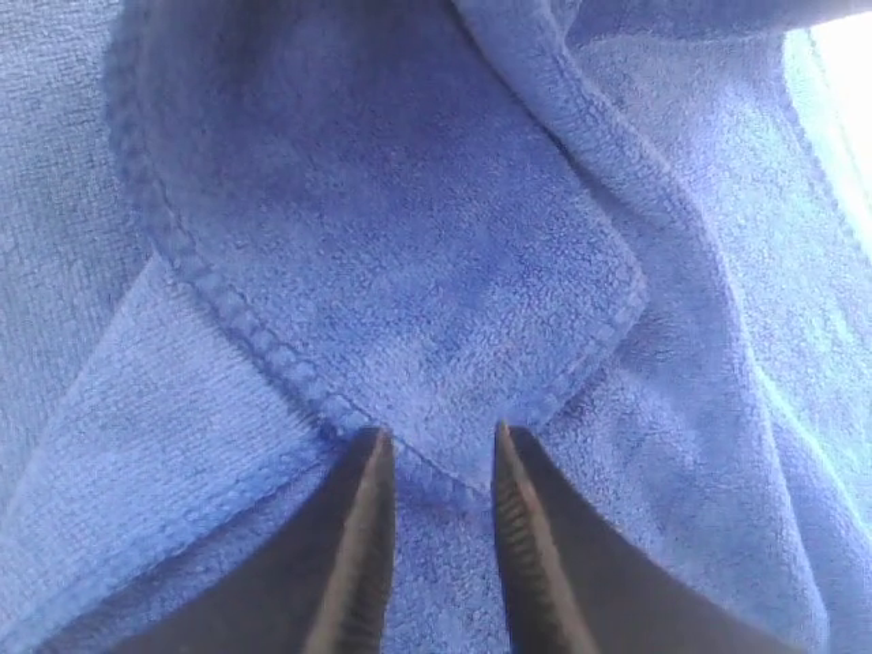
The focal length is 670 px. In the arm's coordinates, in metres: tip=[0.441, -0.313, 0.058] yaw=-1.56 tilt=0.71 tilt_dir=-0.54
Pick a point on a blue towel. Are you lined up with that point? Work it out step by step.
Blue towel: at (433, 221)
Where the gripper would land if lowered vertically: (388, 471)
Error right in the picture ≈ 0.011 m
Error up in the picture ≈ 0.059 m
Picture right, in the arm's axes = (cos(yaw), sin(yaw)) = (cos(-1.56), sin(-1.56)) = (0.011, -1.000)
Picture up, in the arm's axes = (-sin(yaw), cos(yaw)) = (1.000, 0.011)
Move = error right × picture right + error up × picture up = 0.011 × (0.011, -1.000) + 0.059 × (1.000, 0.011) = (0.059, -0.010) m
New position = tip + move = (0.441, -0.313) + (0.059, -0.010) = (0.500, -0.323) m
Distance to move = √(0.059² + (-0.010)²) = 0.060 m
Lined up (within 0.02 m)? 0.060 ≥ 0.02, so no
